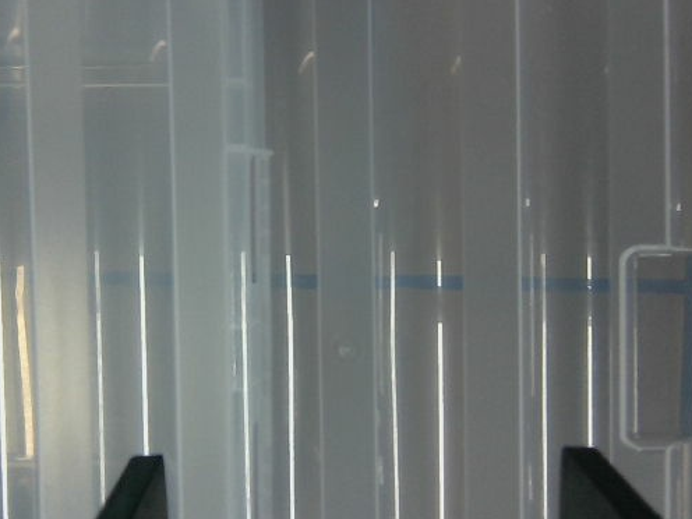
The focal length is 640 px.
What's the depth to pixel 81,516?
Around 29.5 cm
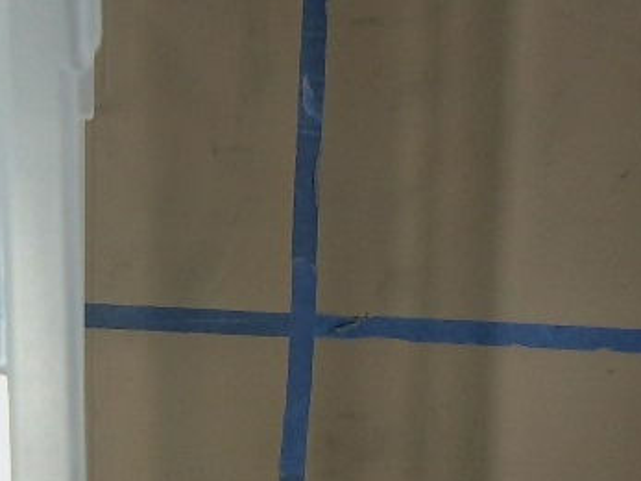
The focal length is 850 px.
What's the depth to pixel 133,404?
Around 34.9 cm
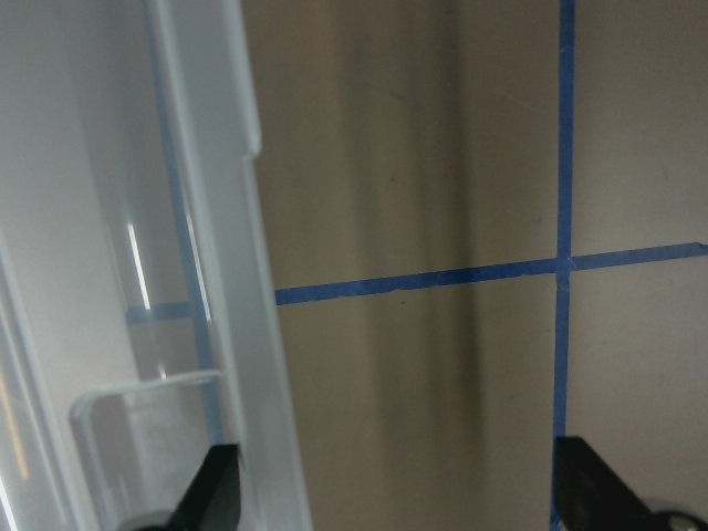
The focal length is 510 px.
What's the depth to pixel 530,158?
Around 32.3 cm
